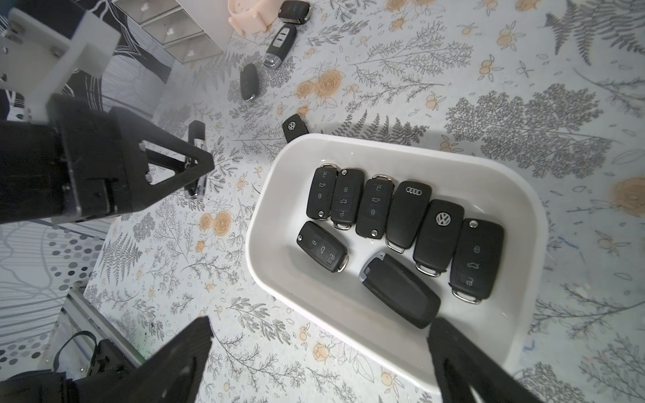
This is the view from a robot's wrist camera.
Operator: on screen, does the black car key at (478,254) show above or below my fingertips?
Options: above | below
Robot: above
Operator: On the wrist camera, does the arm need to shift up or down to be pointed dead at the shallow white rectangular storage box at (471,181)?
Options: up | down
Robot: up
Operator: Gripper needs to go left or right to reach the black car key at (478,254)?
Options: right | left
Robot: right
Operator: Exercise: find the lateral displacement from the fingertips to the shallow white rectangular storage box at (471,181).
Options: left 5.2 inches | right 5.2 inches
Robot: right 5.2 inches
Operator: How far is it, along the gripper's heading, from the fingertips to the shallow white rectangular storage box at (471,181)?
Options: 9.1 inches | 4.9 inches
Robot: 4.9 inches
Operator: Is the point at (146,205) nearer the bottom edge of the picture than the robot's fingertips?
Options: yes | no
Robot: no
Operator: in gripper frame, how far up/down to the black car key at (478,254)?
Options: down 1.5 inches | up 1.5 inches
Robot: down 1.5 inches
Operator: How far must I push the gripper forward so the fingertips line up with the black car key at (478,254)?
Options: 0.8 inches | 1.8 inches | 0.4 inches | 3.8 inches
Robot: 3.8 inches
